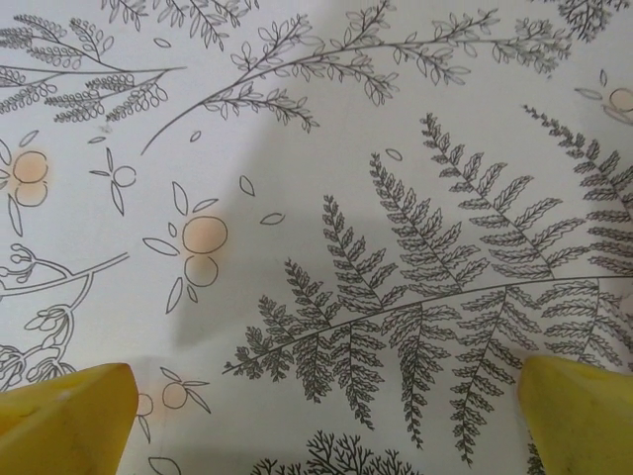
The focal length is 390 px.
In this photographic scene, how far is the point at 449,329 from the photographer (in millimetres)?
101

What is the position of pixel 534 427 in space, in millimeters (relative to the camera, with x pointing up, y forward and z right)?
(-44, 88, 50)

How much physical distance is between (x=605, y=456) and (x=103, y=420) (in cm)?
9.8

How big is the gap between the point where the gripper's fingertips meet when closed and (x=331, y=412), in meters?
0.012

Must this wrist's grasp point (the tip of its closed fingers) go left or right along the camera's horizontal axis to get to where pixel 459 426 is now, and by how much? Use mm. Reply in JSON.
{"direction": "right", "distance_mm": 34}

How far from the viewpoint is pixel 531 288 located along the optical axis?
0.102m

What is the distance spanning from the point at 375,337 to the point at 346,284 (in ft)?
0.052

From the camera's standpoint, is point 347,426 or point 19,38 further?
point 19,38

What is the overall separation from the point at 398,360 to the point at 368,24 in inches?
3.92

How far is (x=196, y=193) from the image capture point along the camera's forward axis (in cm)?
11.1

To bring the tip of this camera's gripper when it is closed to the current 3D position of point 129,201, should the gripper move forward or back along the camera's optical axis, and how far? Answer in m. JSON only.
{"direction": "forward", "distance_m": 0.017}

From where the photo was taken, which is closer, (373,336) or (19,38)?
(373,336)

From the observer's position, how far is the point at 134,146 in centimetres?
11.4

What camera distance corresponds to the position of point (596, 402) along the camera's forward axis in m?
0.068

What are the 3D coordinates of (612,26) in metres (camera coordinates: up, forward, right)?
(0.063, 0.114, 0.088)

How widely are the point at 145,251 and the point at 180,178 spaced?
23 mm

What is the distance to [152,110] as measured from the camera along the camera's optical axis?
116 millimetres

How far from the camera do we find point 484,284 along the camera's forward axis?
103 millimetres

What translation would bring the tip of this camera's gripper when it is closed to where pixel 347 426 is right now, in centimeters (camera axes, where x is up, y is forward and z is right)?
(-1.4, 0.5, 0.5)

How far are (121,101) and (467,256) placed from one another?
11.2cm

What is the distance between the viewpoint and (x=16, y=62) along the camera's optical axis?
0.396ft

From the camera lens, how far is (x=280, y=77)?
11.6 centimetres

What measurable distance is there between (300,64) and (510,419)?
114 millimetres

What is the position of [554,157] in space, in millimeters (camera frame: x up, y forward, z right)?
(23, 108, 66)
